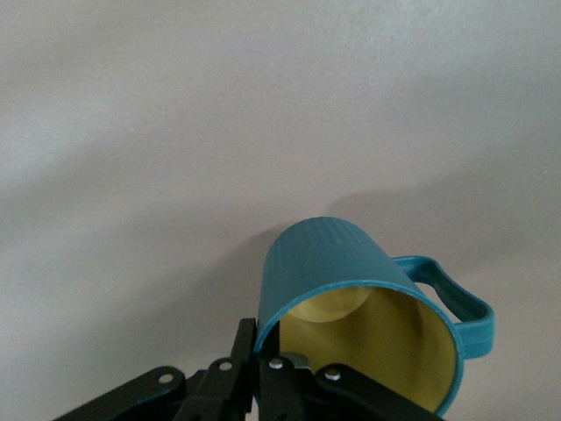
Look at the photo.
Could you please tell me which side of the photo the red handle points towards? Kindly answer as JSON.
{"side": "right", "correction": "The handle is blue, not red."}
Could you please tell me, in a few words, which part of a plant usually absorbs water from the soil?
The roots
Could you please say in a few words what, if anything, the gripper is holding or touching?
The rim of a blue cup
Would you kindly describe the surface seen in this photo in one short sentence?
It is a plain, pale greyish surface with soft shadows on it.
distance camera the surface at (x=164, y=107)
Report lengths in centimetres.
24.9
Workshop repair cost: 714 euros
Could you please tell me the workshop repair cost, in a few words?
714 euros
